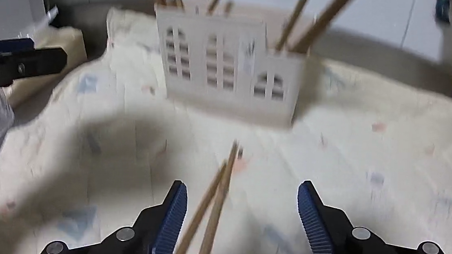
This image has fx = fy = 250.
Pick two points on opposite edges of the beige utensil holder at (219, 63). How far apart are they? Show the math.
Real span: about 14.4 cm
Edge pixels: (218, 111), (235, 4)
Span in the image = sqrt((235 - 218)^2 + (111 - 4)^2) = 108 px
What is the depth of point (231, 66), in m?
0.289
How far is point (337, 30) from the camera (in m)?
0.347
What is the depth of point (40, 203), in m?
0.206
